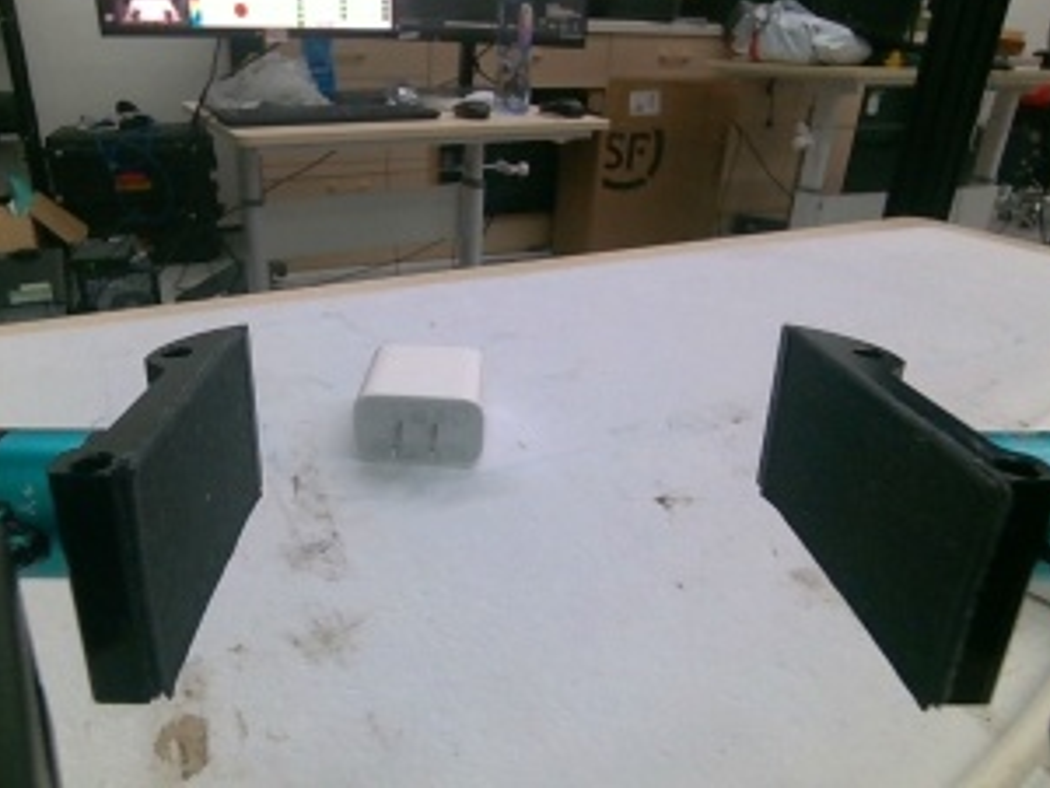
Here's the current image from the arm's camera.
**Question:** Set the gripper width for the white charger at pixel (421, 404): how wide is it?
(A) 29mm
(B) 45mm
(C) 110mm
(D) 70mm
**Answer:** (B)

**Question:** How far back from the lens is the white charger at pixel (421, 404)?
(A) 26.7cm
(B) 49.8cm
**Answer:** (A)

